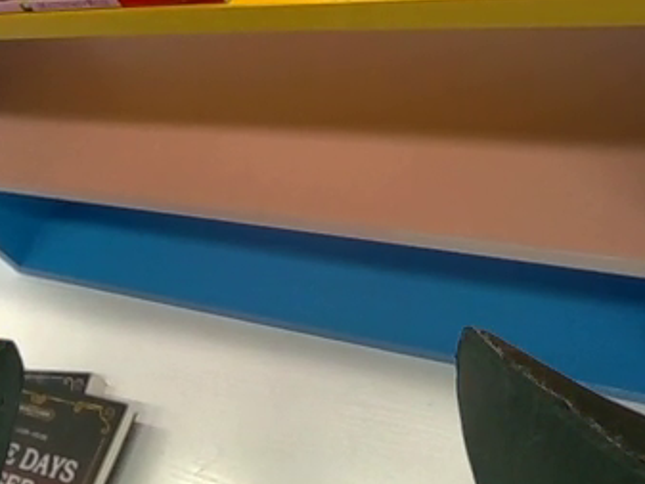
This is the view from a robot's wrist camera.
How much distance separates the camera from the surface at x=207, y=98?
Maybe 434 mm.
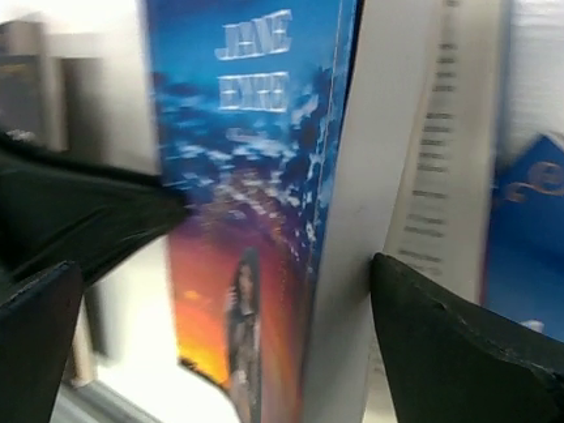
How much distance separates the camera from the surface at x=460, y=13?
Maybe 170 mm.
